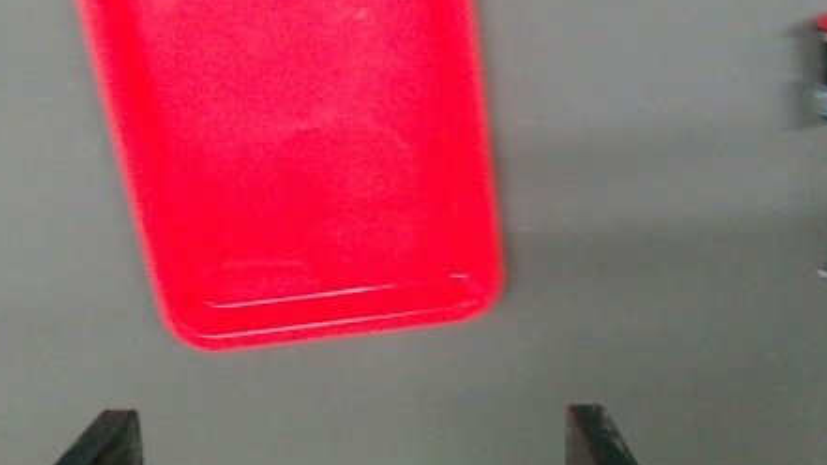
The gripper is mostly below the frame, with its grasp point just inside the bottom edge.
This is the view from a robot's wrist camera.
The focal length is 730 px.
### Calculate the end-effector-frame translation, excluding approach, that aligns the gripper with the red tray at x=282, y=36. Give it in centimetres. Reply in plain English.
8 cm to the left and 13 cm up in the tool frame.

